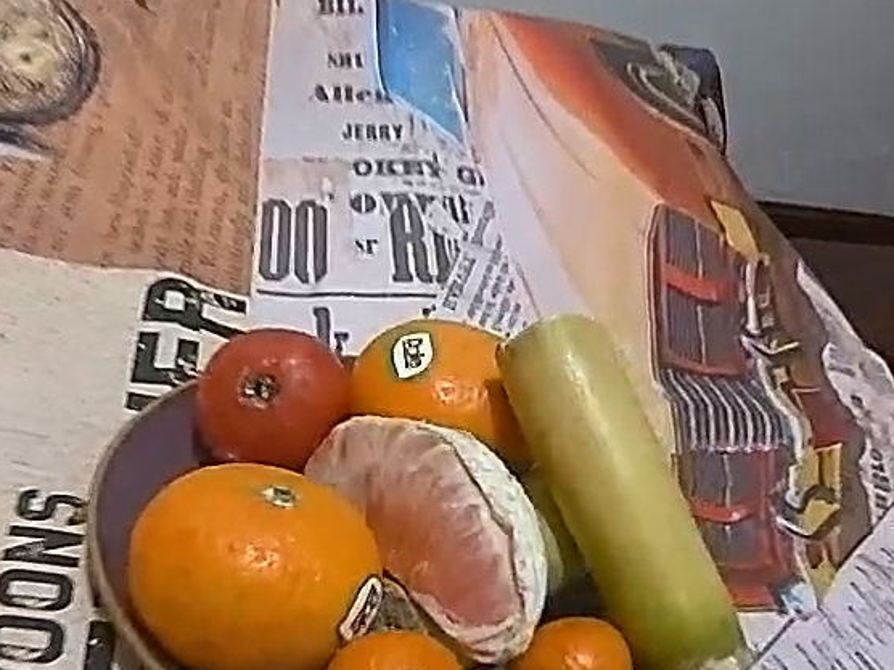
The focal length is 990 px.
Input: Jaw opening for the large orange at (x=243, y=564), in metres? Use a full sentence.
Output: For the large orange at (x=243, y=564), the width is 0.055 metres.
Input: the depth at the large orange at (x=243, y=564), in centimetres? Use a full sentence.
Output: Measured from the camera, the large orange at (x=243, y=564) is 22.8 centimetres away.
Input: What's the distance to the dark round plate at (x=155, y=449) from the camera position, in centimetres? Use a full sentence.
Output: The distance between the lens and the dark round plate at (x=155, y=449) is 30.5 centimetres.
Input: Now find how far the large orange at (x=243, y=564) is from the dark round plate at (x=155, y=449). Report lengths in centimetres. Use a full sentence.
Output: The dark round plate at (x=155, y=449) and the large orange at (x=243, y=564) are 8.8 centimetres apart.
